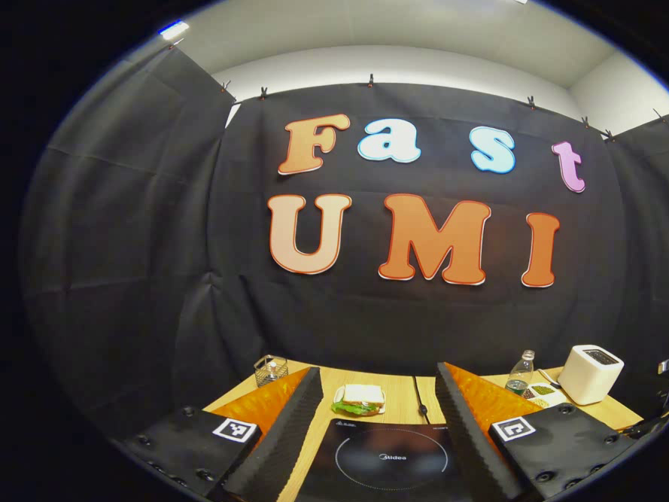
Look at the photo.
Operator: Which one is more distant from the lens: pixel 488,334 or the sandwich at 360,400?
A: pixel 488,334
B: the sandwich at 360,400
Robot: A
Operator: What's the spatial distance between pixel 402,372 and pixel 328,131?
A: 212.5 cm
B: 117.5 cm
Robot: B
Operator: how far apart the sandwich at 360,400 and pixel 410,281
A: 48.6 cm
B: 97.6 cm
Robot: A
Operator: In the actual world, pixel 488,334 is how far from pixel 394,362?
A: 72.0 cm
B: 38.7 cm
C: 133.9 cm
D: 20.8 cm
Robot: B
Operator: In this picture, how far from the camera is pixel 394,362?
A: 81.2 cm
B: 44.6 cm
C: 13.4 cm
D: 24.5 cm
Robot: A
Operator: depth from camera for pixel 328,131
A: 155.0 cm
B: 93.1 cm
Robot: B
Operator: What's the depth to pixel 412,152?
A: 333.3 cm
B: 166.8 cm
C: 83.5 cm
Robot: C
